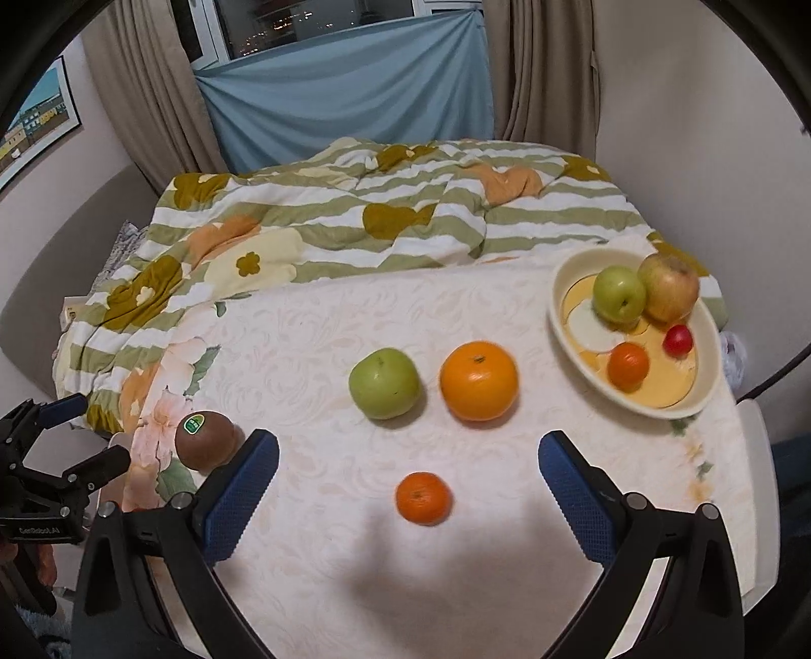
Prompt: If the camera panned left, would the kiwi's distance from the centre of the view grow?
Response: no

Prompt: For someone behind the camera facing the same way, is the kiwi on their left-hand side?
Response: yes

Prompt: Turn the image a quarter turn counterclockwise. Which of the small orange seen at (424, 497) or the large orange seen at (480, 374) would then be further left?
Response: the large orange

